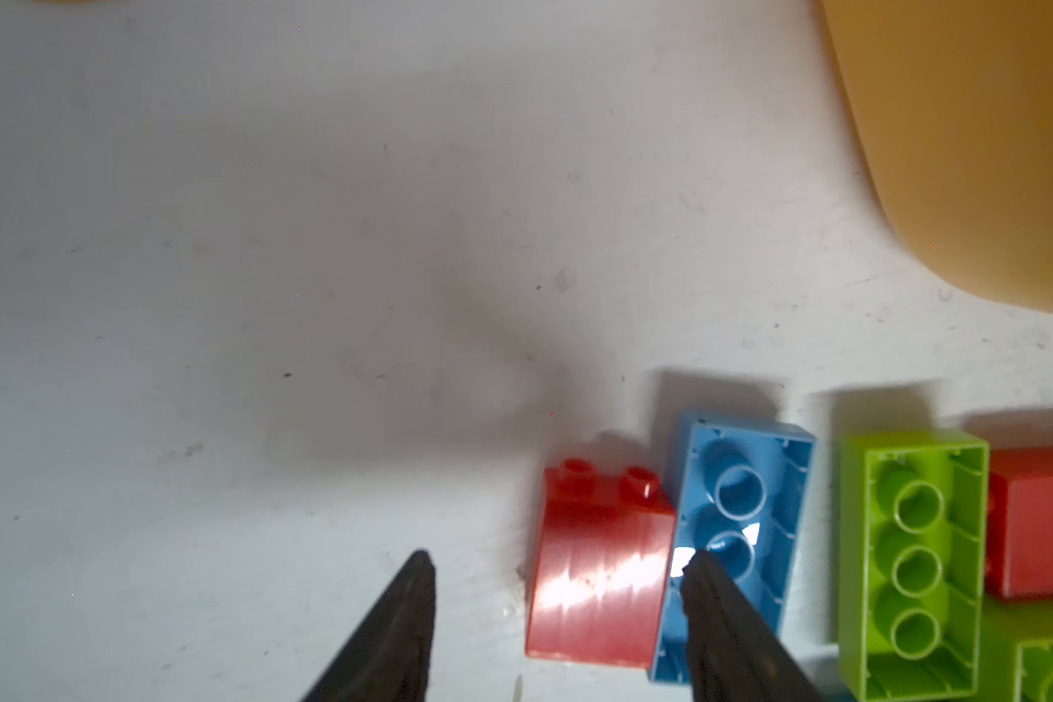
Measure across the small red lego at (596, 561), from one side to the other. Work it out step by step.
Physical size ~ 3.2 cm
Opposite edges: (536, 555), (667, 570)
Size in the image = sqrt((667 - 536)**2 + (570 - 555)**2) = 132 px
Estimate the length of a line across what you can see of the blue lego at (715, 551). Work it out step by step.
Physical size ~ 3.0 cm
Opposite edges: (673, 543), (790, 566)
Size in the image = sqrt((790 - 673)**2 + (566 - 543)**2) = 119 px
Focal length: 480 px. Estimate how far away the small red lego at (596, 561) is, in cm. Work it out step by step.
Distance = focal length * physical size / size in the image = 480 * 3.2 / 132 = 11.6 cm
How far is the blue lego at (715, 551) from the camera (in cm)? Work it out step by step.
Distance = focal length * physical size / size in the image = 480 * 3.0 / 119 = 12.1 cm
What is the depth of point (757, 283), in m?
0.12
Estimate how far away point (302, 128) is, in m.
0.12
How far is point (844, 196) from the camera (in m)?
0.12
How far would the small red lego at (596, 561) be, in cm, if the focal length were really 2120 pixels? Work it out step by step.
Distance = focal length * physical size / size in the image = 2120 * 3.2 / 132 = 51.4 cm
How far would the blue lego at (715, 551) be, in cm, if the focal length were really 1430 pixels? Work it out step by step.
Distance = focal length * physical size / size in the image = 1430 * 3.0 / 119 = 36.1 cm
